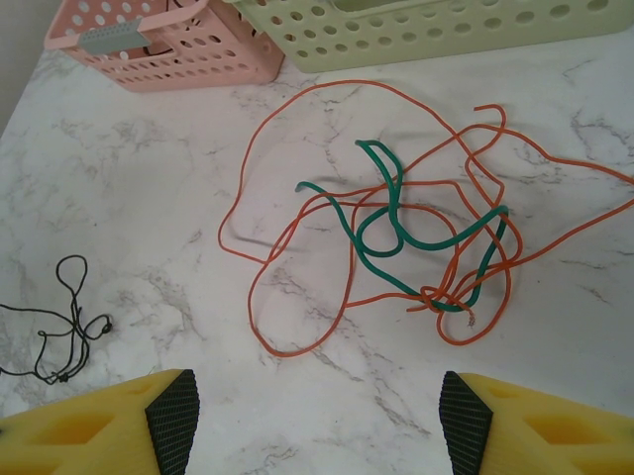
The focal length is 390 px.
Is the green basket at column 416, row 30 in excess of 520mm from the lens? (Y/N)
N
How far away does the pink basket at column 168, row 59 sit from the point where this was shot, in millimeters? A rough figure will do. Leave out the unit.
305
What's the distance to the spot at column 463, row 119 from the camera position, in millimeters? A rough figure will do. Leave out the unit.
216
